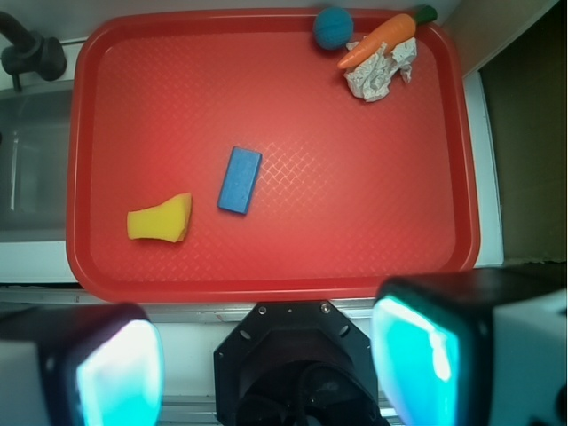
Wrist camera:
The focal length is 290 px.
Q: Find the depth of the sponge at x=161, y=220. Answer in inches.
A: approximately 10.4 in
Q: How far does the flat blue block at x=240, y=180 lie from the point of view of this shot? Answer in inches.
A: approximately 11.0 in
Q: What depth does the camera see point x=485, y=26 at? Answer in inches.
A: approximately 10.1 in
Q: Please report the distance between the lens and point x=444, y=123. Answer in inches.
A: approximately 12.0 in
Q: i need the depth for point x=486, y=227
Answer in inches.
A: approximately 11.7 in
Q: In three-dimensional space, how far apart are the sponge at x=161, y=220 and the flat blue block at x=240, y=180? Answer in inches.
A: approximately 3.2 in
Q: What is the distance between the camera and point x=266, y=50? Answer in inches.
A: approximately 12.1 in
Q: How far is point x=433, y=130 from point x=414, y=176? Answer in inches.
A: approximately 2.2 in
